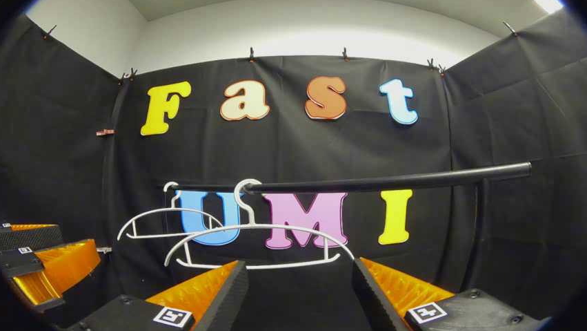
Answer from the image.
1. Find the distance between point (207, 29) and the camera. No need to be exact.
around 132 cm
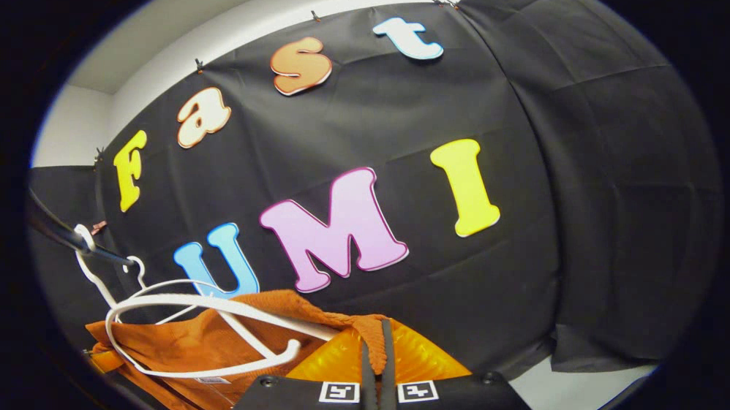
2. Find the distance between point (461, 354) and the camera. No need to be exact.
around 66 cm
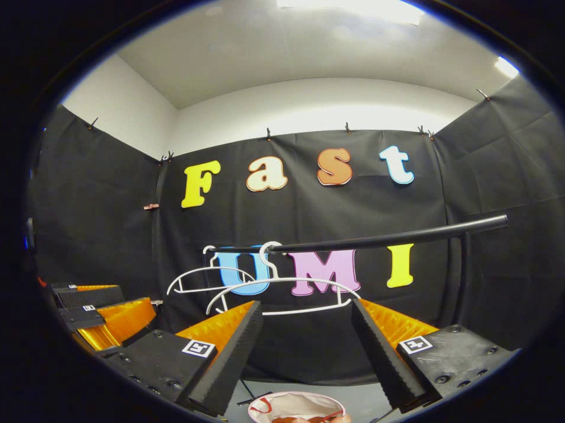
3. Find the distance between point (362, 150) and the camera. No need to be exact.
around 103 cm
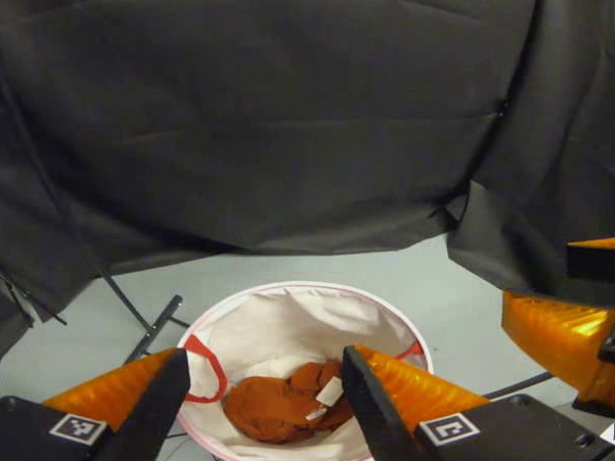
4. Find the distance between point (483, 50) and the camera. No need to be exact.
around 64 cm
